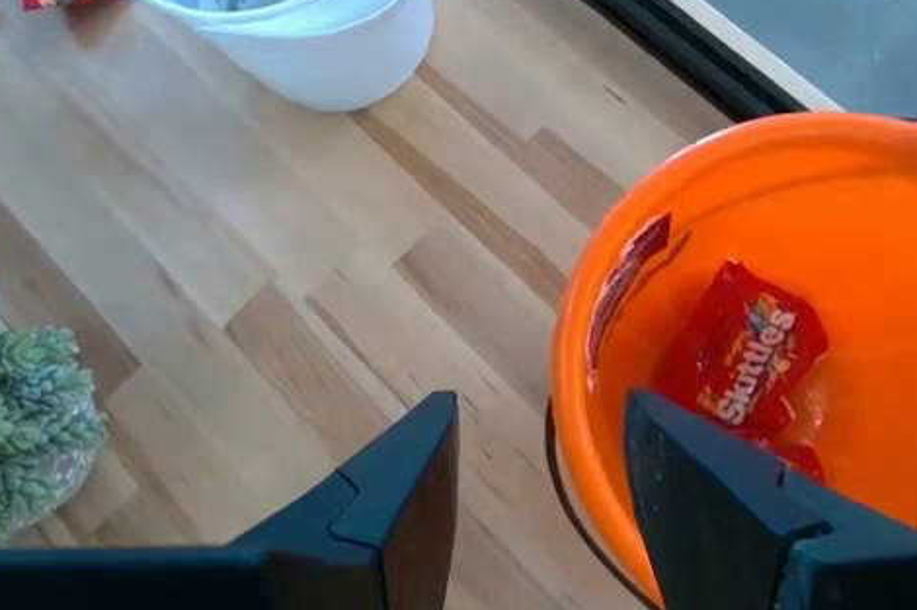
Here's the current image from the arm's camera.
(1) Toward which side of the frame must the round white plastic bucket at 332,43 be moved to get to the round orange plastic bucket at 878,211? Say left or right.
Solution: right
(2) Toward the round orange plastic bucket at 878,211 in the image: is the round white plastic bucket at 332,43 moved up or down?
Solution: down
(3) Determine whether a 6 cm forward translation of the gripper leaves the fingertips short of the point level with the round orange plastic bucket at 878,211. (Y/N)
Solution: Y
